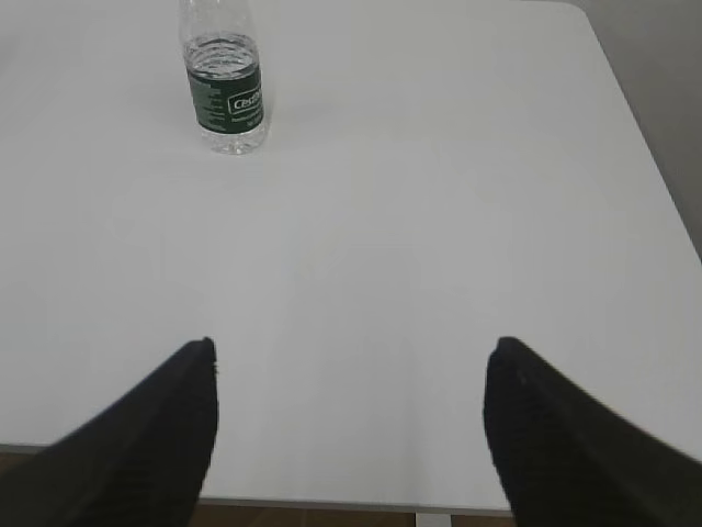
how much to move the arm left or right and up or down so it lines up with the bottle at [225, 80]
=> left: 9.1 cm / up: 1.3 cm
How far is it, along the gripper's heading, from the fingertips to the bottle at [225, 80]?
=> approx. 34.5 cm
